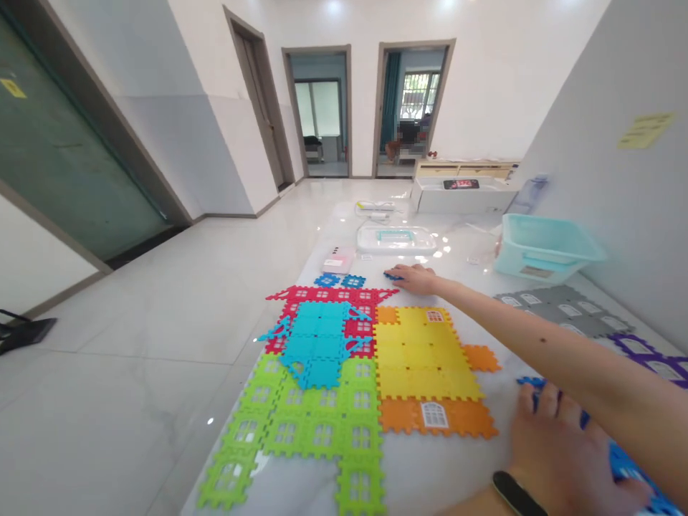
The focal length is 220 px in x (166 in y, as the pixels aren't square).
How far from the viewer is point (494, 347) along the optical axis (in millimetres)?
376

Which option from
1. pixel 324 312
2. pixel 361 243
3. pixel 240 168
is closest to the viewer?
pixel 324 312

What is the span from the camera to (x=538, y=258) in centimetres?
46.9

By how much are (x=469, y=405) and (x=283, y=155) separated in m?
3.982

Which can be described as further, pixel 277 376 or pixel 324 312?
pixel 324 312

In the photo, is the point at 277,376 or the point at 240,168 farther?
the point at 240,168

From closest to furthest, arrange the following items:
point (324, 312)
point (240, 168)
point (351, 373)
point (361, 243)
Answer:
point (351, 373) → point (324, 312) → point (361, 243) → point (240, 168)

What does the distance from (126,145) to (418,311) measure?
102.87 inches

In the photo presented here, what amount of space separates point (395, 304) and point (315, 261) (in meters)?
0.264

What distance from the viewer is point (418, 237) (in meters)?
0.713

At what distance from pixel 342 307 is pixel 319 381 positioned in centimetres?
16.8

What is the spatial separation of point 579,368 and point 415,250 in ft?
1.524

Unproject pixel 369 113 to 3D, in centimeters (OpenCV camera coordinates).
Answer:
(37.0, -272.6, 313.1)

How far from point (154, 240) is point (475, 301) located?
10.795 feet

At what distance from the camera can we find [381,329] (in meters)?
0.409

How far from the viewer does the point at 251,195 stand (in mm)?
2460

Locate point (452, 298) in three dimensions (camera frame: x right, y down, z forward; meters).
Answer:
(0.188, 0.092, 0.378)

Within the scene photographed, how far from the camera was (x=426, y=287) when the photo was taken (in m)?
0.423

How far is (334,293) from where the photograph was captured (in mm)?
507

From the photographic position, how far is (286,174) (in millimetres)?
3463

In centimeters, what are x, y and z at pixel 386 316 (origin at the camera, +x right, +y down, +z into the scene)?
(8.5, 15.3, 43.6)

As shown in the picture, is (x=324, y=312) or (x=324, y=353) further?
(x=324, y=312)

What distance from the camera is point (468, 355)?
0.356 meters
